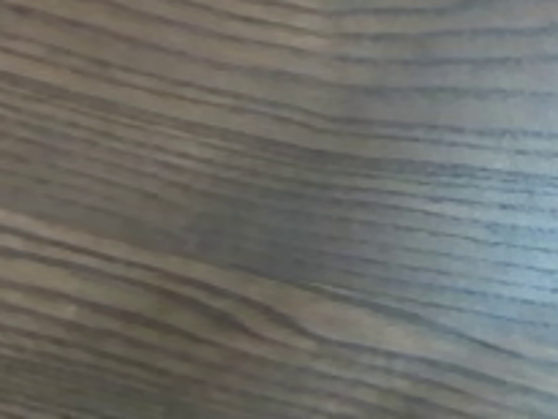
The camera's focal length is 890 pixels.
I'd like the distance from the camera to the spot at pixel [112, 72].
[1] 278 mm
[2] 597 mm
1
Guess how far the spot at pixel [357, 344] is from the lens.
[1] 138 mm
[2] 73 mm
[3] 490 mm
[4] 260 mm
4
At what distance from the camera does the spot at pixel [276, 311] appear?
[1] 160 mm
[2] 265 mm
2
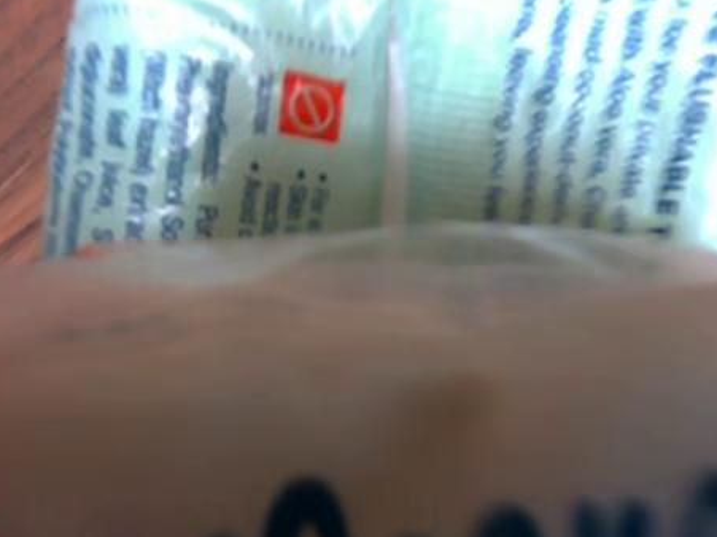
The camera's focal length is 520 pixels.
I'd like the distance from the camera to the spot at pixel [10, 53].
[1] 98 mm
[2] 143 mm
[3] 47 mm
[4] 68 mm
2
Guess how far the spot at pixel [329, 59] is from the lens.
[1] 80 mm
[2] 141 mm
2
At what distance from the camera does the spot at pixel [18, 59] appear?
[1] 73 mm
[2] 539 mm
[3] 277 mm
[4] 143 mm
4
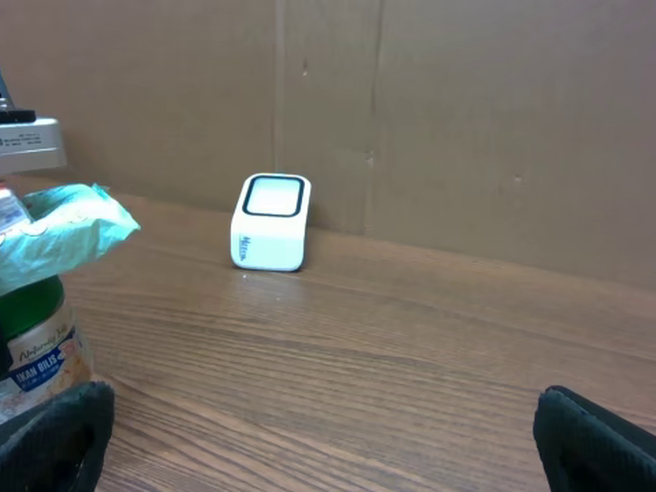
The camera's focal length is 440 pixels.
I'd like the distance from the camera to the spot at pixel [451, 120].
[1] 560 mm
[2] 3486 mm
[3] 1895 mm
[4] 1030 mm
1
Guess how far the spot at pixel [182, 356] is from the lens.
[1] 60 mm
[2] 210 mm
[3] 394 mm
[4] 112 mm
3
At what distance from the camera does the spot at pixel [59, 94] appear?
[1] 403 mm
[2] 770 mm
2
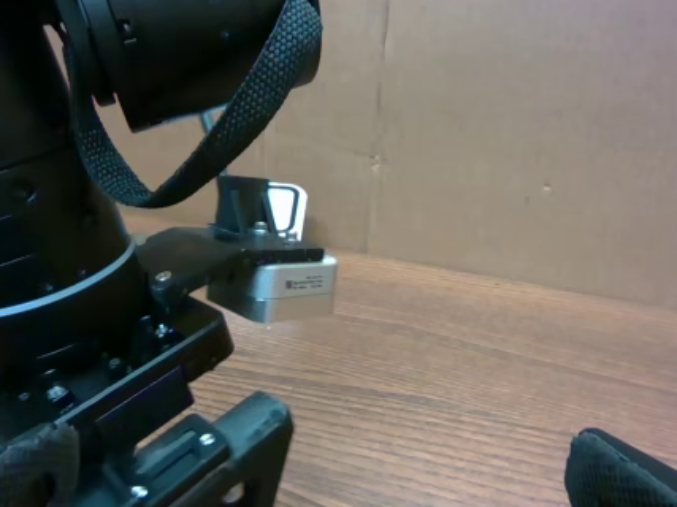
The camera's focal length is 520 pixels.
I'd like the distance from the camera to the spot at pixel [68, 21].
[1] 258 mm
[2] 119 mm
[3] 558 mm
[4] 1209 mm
2
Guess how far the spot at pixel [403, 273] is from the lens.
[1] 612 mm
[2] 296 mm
1
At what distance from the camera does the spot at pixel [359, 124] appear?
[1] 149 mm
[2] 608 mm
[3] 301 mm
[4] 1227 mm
2
